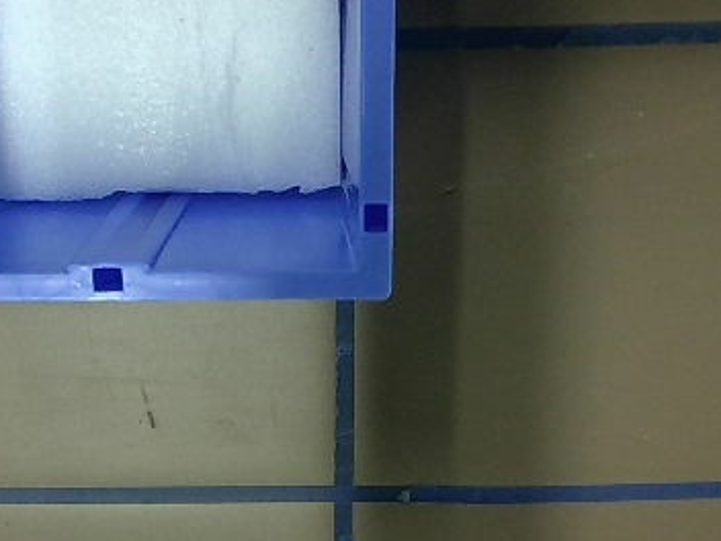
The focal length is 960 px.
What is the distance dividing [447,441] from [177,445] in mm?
147

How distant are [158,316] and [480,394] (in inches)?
6.91

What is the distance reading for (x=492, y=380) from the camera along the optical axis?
514 millimetres

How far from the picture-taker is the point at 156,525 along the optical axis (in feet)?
1.74

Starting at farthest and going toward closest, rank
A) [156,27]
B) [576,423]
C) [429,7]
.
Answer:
1. [576,423]
2. [429,7]
3. [156,27]

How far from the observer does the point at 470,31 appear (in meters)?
0.46

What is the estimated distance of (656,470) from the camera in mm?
534

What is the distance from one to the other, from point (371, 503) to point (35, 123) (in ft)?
0.89

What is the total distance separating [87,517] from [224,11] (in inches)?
11.41

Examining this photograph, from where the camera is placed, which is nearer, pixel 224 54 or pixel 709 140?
pixel 224 54

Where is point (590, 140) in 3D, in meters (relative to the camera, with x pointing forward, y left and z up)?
(0.478, -0.113, 0.064)

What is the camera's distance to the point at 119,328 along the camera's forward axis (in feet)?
1.62

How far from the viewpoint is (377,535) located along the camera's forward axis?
0.54 meters

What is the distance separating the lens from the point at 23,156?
0.43 meters

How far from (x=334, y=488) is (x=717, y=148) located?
0.870 feet

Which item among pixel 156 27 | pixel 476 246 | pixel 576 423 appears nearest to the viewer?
pixel 156 27

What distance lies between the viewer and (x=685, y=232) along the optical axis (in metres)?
0.49

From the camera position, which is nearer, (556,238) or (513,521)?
(556,238)

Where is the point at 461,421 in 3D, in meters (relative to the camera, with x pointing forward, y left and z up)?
(0.520, -0.054, -0.081)

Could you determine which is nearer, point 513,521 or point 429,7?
point 429,7

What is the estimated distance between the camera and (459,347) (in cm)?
50.7

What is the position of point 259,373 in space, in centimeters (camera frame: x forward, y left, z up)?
(50.6, 5.4, -5.5)

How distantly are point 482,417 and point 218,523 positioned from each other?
0.16m
